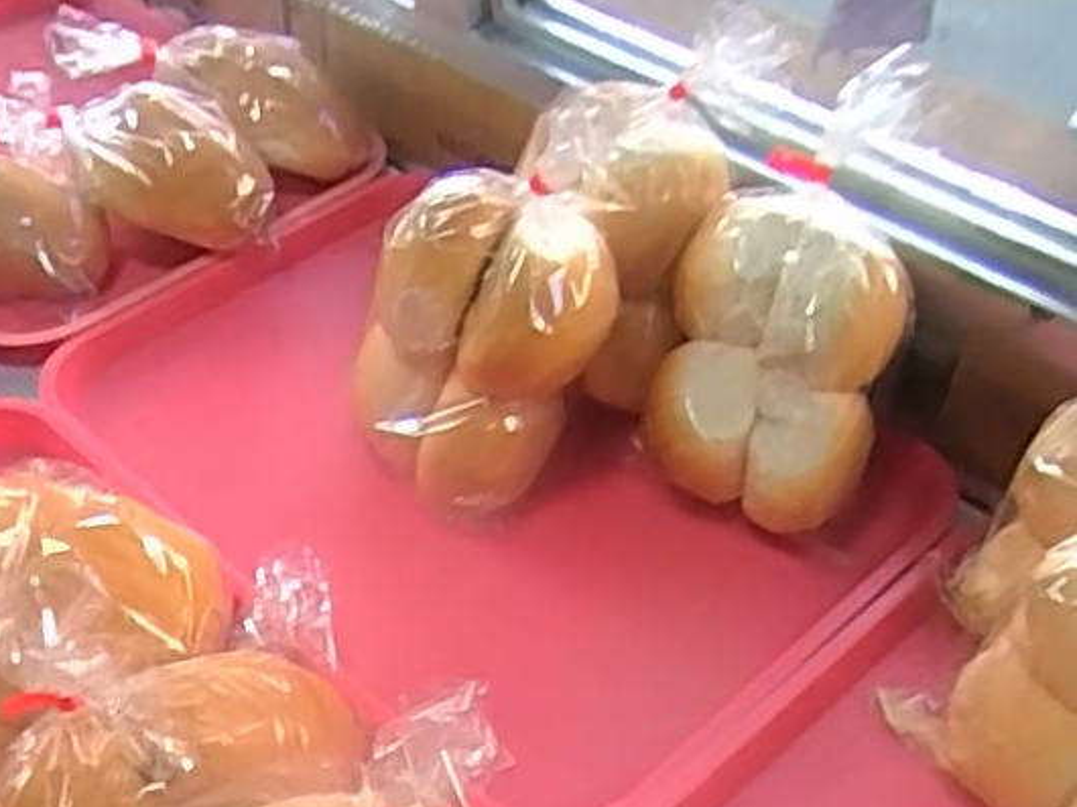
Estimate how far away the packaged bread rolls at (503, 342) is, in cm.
60.4
